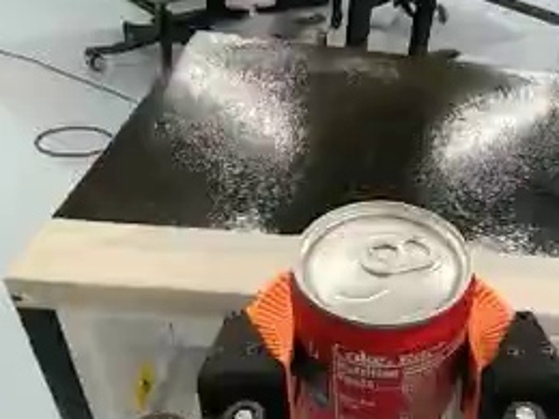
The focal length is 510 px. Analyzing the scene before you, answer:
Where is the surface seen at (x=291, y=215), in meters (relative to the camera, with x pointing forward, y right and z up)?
(0.353, 0.009, -0.005)

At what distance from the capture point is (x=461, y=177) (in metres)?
0.40

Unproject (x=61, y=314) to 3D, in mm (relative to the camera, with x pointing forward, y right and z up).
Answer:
(307, -115, -57)

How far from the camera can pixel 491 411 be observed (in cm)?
12.4

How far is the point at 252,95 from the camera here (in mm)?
492

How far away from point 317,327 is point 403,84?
0.44 meters

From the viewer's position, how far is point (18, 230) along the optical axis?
1.52 m

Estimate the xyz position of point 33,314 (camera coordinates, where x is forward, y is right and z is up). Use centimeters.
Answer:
(30.8, -12.9, -5.7)

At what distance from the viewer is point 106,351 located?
32.9 cm

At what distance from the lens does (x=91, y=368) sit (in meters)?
0.34

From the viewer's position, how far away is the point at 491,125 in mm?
464

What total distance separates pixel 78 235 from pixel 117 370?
89 mm

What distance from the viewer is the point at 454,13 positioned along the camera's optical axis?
3.51m

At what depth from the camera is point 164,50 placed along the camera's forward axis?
2469 mm

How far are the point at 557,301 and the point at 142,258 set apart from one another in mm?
240

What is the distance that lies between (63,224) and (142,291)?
0.240 ft

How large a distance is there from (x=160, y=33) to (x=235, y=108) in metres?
2.23

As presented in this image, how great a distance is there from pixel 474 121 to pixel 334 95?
0.454 ft
